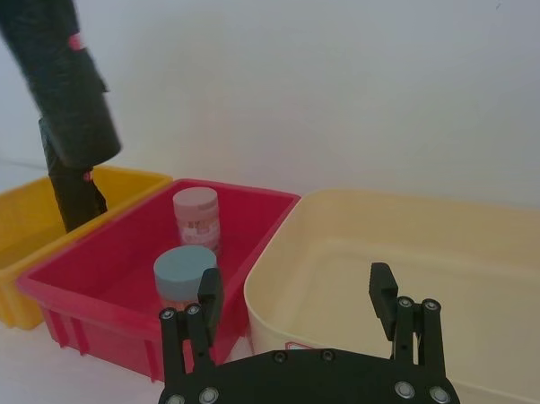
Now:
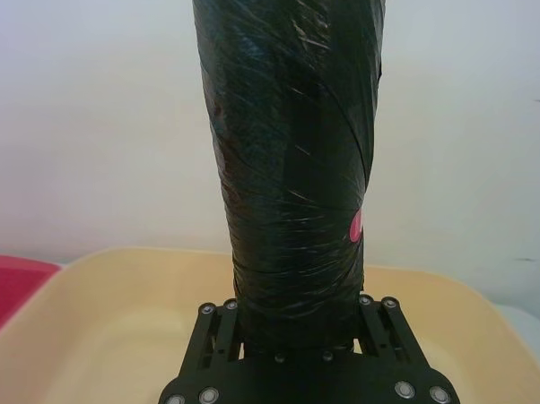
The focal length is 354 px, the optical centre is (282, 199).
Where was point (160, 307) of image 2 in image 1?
[358, 238]
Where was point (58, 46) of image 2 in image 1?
[300, 51]
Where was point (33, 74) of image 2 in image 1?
[280, 72]
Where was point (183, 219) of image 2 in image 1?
[370, 179]
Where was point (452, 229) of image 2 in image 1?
out of view
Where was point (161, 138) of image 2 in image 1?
[363, 113]
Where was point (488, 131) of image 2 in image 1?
out of view
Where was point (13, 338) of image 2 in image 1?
[288, 227]
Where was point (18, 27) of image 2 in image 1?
[277, 41]
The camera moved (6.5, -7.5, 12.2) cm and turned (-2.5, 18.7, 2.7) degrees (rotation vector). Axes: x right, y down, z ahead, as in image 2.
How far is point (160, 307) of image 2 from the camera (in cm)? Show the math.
Match in image 1: (358, 238)
Lens distortion: small
Without the rotation = (358, 238) rotated by (2.5, -18.7, -2.7) degrees = (242, 221)
Disparity in y = 221 - 307 = -86 px
Pixels from centre = 221 - 199 = 22 px
Depth = (focal length × move down - pixels from centre × move ahead) / disparity = (354 × (-7.5) - 22 × 12.2) / (-86) = (-2655 - 268.4) / (-86) = -2923.4 / (-86) = 34.0 cm
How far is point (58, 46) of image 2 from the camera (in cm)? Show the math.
Match in image 1: (300, 51)
Lens distortion: small
Without the rotation = (300, 51) rotated by (2.5, -18.7, -2.7) degrees = (173, 28)
Disparity in x = 173 - 58 = 115 px
Pixels from centre = 173 - 282 = -109 px
Depth = (focal length × move right - pixels from centre × move ahead) / disparity = (354 × 6.5 - (-109) × 12.2) / 115 = (2301 - (-1329.8)) / 115 = 3630.8 / 115 = 31.6 cm
